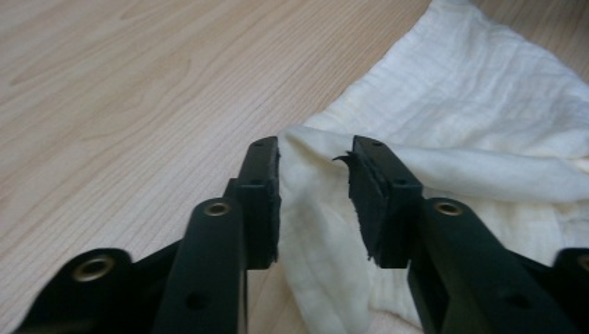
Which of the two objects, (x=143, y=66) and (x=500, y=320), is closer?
(x=500, y=320)

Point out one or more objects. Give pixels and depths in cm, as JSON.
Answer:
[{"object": "cloth", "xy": [471, 105], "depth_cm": 18.4}]

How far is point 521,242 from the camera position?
0.465 ft

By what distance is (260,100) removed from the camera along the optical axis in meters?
0.180

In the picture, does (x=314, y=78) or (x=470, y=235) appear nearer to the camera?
(x=470, y=235)

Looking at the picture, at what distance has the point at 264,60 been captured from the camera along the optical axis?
0.193 metres

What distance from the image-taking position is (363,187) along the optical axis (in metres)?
0.093

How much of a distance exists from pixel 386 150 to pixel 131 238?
0.124 metres

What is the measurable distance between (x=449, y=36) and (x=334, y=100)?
10.4 centimetres

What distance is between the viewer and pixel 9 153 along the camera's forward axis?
0.158 m

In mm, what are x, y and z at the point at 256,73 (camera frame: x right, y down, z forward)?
(-24, -59, 188)

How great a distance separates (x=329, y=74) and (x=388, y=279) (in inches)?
4.89

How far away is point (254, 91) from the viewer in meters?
0.182

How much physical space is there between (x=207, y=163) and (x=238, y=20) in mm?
109

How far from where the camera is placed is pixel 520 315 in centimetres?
4.6

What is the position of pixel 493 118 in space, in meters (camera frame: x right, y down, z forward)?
(0.119, -0.029, 0.179)

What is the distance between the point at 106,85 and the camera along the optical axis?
0.179 m

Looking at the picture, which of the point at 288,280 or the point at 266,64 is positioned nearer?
the point at 288,280
